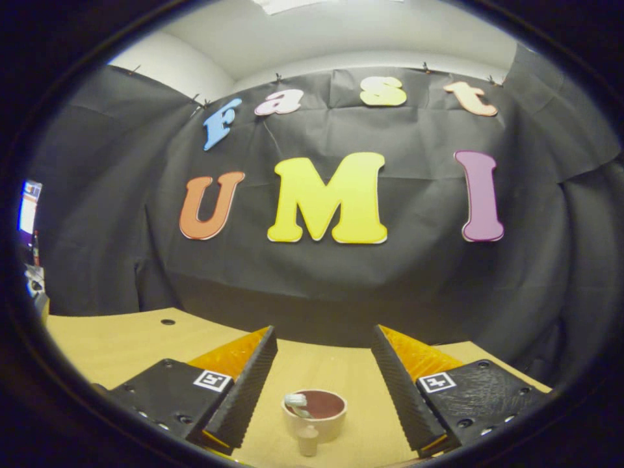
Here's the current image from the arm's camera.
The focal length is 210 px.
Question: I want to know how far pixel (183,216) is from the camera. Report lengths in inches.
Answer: 30.3 in

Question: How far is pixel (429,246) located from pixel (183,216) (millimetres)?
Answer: 917 mm

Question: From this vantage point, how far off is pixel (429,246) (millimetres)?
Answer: 482 mm

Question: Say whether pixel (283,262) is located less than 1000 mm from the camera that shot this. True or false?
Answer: True

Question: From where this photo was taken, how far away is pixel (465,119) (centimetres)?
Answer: 49.4 cm

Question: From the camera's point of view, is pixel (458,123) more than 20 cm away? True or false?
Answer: True

